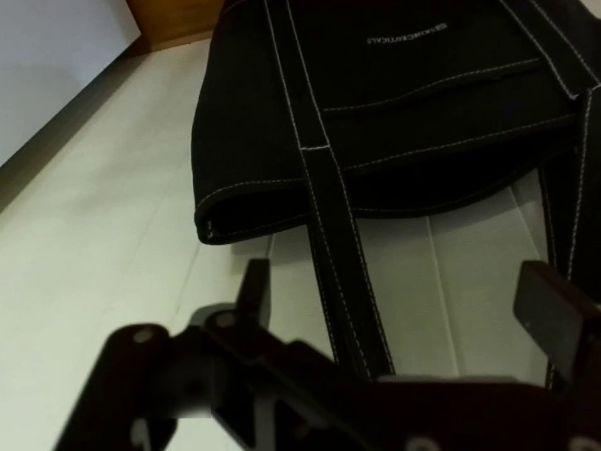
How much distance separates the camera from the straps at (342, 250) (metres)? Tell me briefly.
0.313 m from the camera.
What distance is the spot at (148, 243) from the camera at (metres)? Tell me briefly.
Looks like 0.553 m.
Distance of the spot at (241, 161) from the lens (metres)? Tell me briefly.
0.384 m or so.
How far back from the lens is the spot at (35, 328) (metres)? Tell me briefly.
Around 0.498 m.
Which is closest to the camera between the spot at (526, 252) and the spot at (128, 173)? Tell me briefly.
Looks like the spot at (526, 252).
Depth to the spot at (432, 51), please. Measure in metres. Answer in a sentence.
It's about 0.446 m away.
